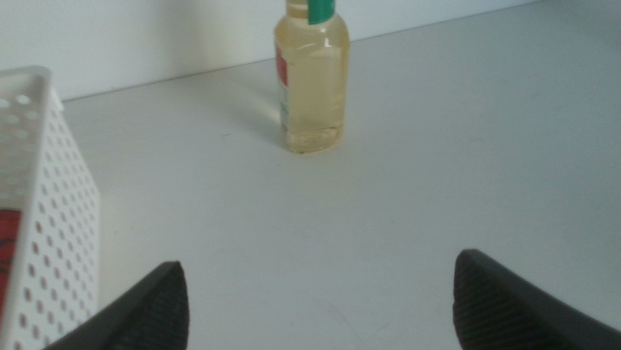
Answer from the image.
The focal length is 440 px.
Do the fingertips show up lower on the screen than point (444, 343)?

no

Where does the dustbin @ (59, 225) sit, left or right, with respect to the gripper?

left

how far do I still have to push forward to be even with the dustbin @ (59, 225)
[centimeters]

roughly 17.1 cm

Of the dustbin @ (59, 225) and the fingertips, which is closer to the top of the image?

the dustbin @ (59, 225)

